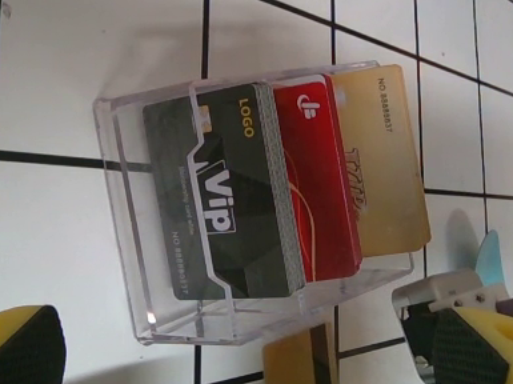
What's the straight-line gap from fingertip to the red card @ (x=307, y=110) in centimeters?
Around 14.4 cm
left or right of the jaws: the tan credit card @ (x=384, y=175)
Right
